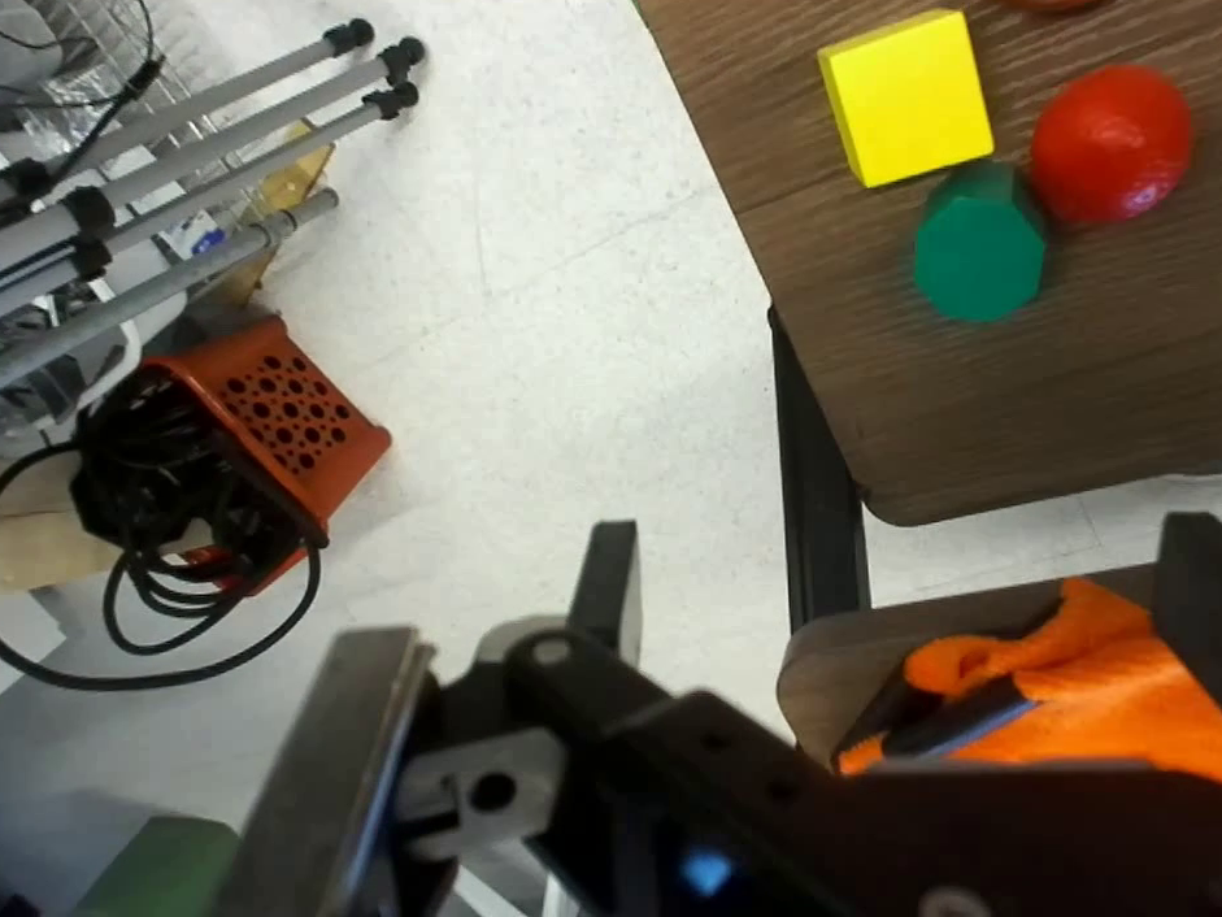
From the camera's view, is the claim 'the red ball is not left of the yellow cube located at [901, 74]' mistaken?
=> no
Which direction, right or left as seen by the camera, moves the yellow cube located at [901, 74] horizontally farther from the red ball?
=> left
